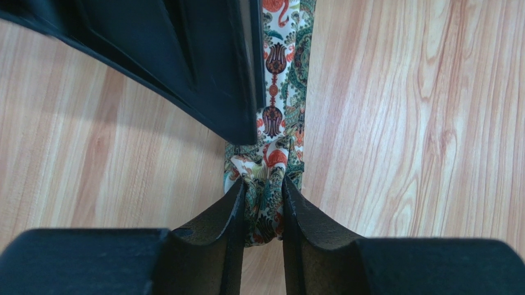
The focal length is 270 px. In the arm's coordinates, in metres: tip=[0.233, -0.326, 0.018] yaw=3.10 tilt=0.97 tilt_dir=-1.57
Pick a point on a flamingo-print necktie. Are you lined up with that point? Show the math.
Flamingo-print necktie: pixel (268, 160)
Spot straight below the gripper: (264, 184)
Gap right in the picture ≈ 0.002 m
Gap up in the picture ≈ 0.012 m
Picture right, in the arm's axes = (cos(yaw), sin(yaw)) = (cos(3.10), sin(3.10)) = (-0.999, 0.042)
Picture up, in the arm's axes = (-sin(yaw), cos(yaw)) = (-0.042, -0.999)
Move = gap right × picture right + gap up × picture up = 0.002 × (-0.999, 0.042) + 0.012 × (-0.042, -0.999) = (-0.003, -0.012) m
New position = tip + move = (0.233, -0.326) + (-0.003, -0.012) = (0.230, -0.338) m
Distance to move = √((-0.003)² + (-0.012)²) = 0.012 m
Lined up (within 0.02 m)? 0.012 < 0.02, so yes
